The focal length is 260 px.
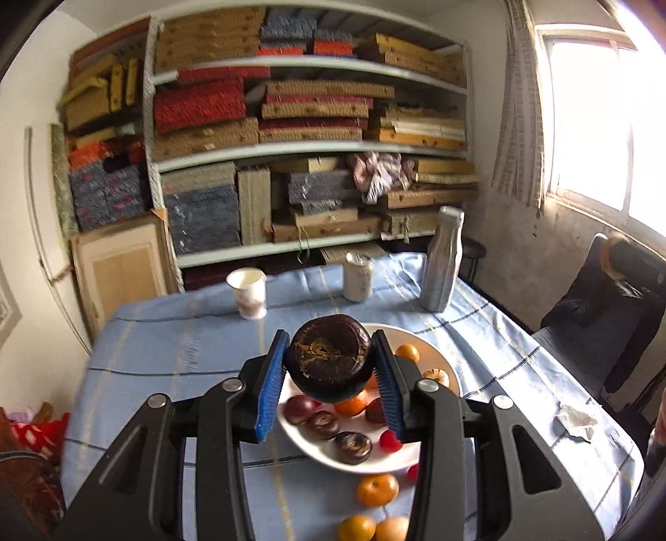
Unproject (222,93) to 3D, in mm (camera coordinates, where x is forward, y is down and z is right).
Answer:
(841, -795, -469)

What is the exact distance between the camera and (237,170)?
1189 mm

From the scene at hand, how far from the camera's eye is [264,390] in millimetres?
79

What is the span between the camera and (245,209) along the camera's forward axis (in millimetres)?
1261

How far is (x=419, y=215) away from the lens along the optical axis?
1427 millimetres

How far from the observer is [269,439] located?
0.275 m

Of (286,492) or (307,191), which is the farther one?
(307,191)

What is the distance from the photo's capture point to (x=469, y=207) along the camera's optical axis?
1589 millimetres

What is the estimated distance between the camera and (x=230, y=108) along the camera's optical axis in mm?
893

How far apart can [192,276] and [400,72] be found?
1674mm

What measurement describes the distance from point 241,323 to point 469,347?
43.7 centimetres

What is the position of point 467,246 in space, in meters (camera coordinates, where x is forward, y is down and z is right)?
(1.557, -0.192, 0.939)

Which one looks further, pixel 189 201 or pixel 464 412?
pixel 189 201

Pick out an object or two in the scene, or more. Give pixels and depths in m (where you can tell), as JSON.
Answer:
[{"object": "silver bottle", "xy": [441, 258], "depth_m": 0.464}, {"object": "white fruit bowl", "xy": [437, 354], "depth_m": 0.362}, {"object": "paper cup", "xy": [248, 291], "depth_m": 0.462}, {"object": "crumpled tissue", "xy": [577, 420]}, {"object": "drink can", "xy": [358, 277], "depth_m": 0.518}, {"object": "dark purple-brown mangosteen", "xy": [329, 364], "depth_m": 0.102}]

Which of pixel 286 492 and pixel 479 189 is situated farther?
pixel 479 189

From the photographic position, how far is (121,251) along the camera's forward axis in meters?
0.978

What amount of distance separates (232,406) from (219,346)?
15.90 inches

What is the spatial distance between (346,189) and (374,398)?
1.215m
